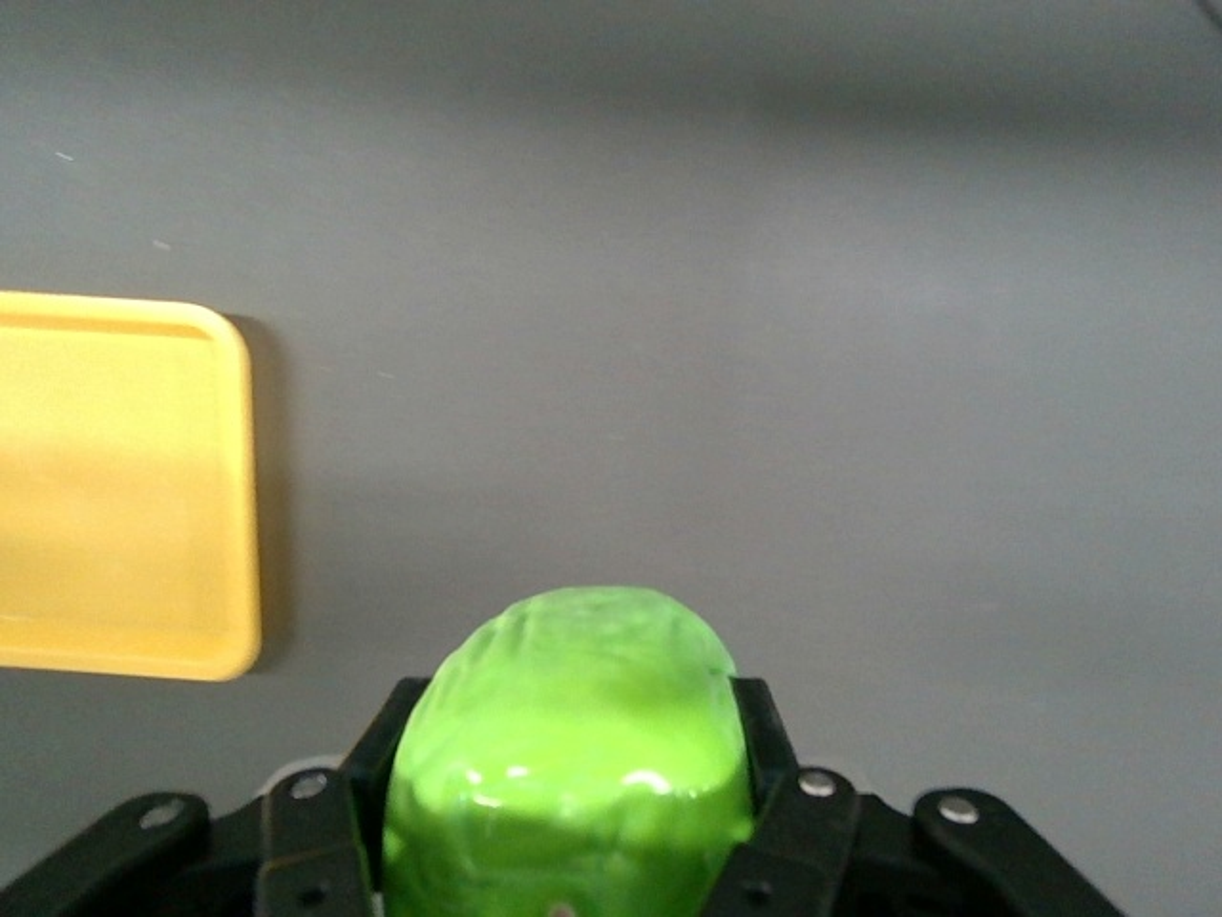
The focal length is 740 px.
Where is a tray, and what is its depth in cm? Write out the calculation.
Location: (117, 480)
Opposite edges: (129, 300), (129, 673)
Apparent size = 673 − 300 = 373 px
Real size ≈ 26.5 cm
Depth = focal length × real size ÷ apparent size = 740 × 26.5 ÷ 373 = 52.6 cm
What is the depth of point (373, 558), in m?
0.532
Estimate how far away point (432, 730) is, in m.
0.136
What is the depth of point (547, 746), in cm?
13.4
